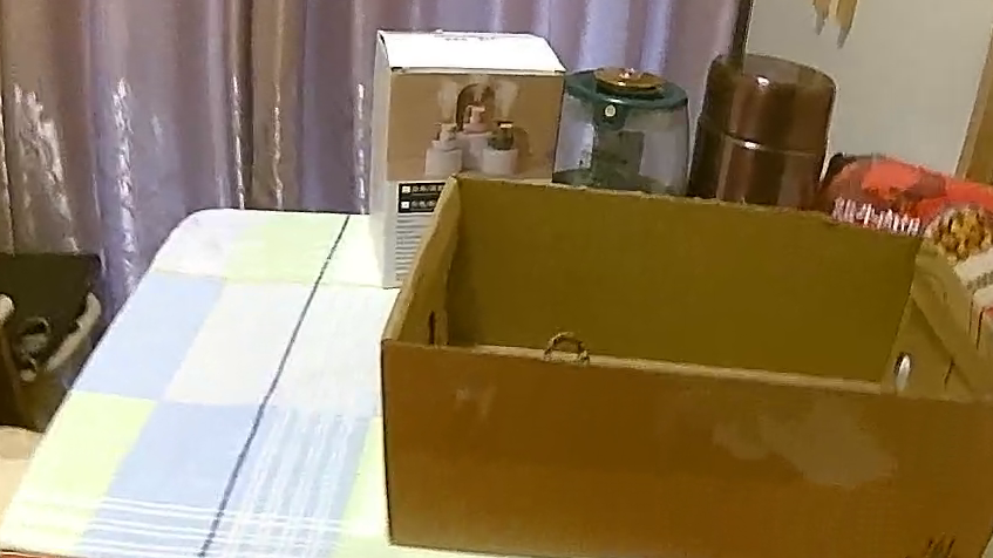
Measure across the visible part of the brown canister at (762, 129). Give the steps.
Real size: about 10.6 cm
Endpoints: (699, 120), (827, 139)
Apparent size = sqrt((827 - 699)^2 + (139 - 120)^2) = 129 px
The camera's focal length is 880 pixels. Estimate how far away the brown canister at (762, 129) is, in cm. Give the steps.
Distance = focal length * real size / apparent size = 880 * 10.6 / 129 = 72.3 cm
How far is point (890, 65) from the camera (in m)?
0.968
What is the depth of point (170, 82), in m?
1.399
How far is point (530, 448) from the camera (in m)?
0.416
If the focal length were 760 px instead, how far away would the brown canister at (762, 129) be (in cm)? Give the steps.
Distance = focal length * real size / apparent size = 760 * 10.6 / 129 = 62.4 cm
